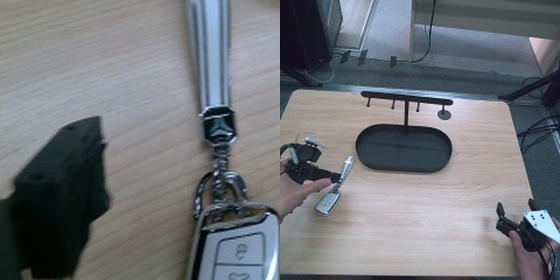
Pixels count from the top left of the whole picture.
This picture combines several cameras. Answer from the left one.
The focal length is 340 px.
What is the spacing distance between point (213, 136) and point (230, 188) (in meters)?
0.025

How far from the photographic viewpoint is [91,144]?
8.9cm

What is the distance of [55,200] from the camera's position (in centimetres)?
7.1

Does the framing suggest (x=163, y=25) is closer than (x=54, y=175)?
No

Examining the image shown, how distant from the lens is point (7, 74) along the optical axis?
0.542ft

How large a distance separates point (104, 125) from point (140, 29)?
0.168 ft

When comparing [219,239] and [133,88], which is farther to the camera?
[133,88]

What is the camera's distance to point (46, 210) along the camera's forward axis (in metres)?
0.072

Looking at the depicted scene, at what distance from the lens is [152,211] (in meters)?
0.158

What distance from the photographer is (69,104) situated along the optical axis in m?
0.164

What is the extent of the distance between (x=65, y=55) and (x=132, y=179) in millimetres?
67

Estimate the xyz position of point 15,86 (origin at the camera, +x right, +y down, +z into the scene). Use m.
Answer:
(-0.057, -0.025, 0.165)

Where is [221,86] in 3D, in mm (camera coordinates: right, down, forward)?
(38, -25, 155)

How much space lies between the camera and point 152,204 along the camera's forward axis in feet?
0.520

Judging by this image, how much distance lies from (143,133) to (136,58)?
3.7 cm

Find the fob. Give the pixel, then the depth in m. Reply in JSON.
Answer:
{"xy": [233, 264], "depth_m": 0.140}

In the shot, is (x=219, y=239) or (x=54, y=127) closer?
(x=219, y=239)

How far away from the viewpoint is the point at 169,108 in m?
0.163
